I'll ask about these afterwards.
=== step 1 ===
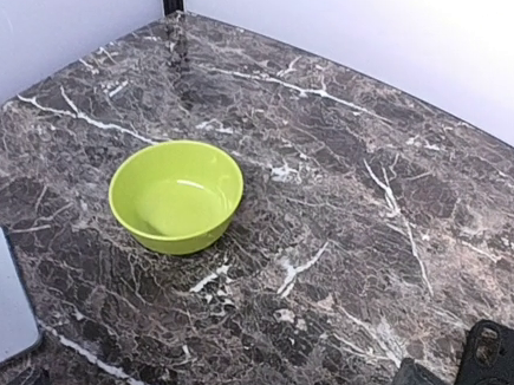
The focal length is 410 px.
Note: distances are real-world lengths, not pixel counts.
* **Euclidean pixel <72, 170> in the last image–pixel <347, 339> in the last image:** 32.7cm
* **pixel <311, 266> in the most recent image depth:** 34.5cm
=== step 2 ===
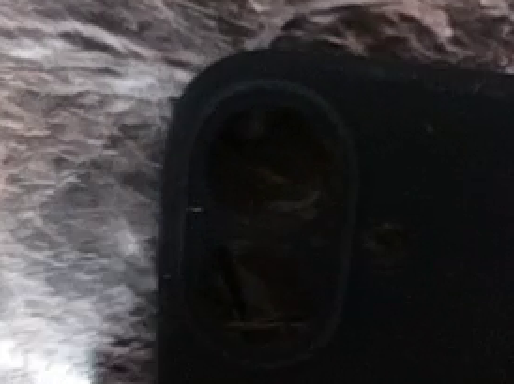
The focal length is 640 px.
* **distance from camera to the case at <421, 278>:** 8.3cm
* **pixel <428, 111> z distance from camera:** 7.8cm
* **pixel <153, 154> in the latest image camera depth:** 10.0cm
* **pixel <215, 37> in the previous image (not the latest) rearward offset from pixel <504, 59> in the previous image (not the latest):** 18.8cm
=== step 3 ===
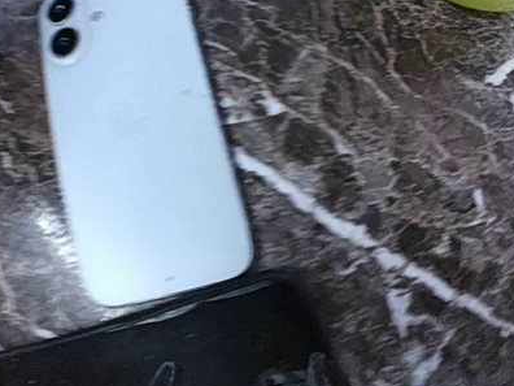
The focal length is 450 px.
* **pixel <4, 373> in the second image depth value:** 11.4cm
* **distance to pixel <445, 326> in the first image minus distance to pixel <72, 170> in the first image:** -10.4cm
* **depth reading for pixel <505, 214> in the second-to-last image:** 7.9cm
